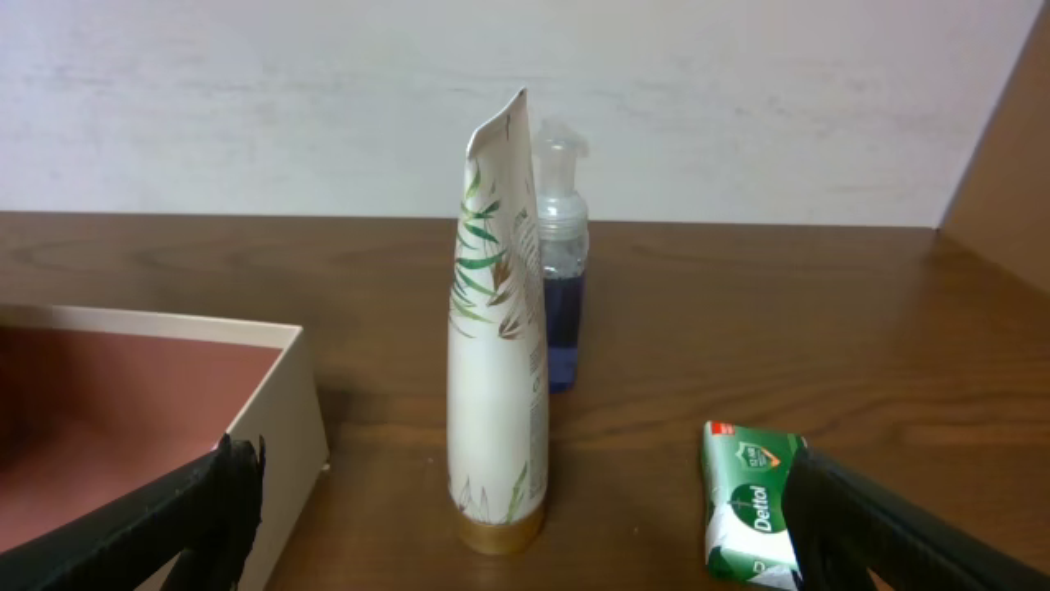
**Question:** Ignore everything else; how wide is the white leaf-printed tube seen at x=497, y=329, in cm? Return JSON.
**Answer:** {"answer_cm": 3.7}

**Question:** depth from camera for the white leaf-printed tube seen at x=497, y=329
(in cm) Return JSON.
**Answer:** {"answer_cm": 19.9}

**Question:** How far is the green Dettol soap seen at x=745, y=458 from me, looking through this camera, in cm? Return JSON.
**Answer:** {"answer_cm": 28.7}

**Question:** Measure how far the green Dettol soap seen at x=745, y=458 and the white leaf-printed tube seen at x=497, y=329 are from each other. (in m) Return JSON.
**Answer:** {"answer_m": 0.175}

